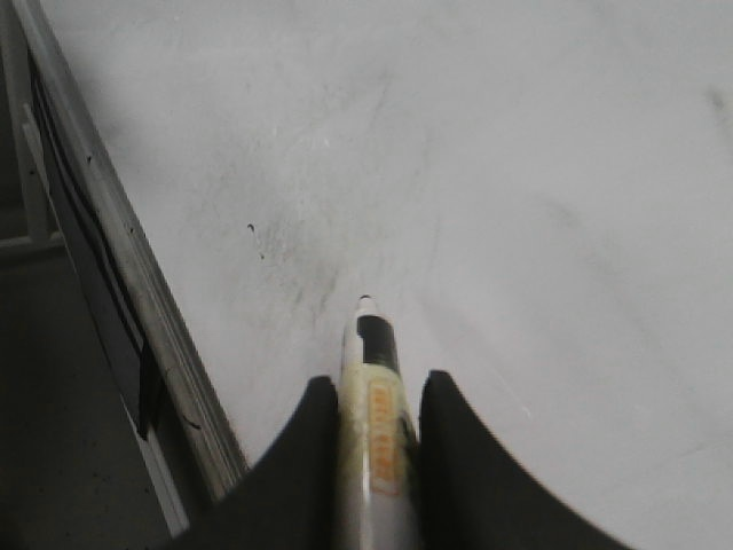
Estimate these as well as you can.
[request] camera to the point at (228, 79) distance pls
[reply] 12.8 inches
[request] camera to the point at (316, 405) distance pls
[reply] 3.8 inches
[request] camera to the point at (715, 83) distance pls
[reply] 8.8 inches
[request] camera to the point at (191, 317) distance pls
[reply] 11.4 inches
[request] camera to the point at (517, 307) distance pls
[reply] 9.1 inches
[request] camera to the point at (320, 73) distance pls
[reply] 11.8 inches
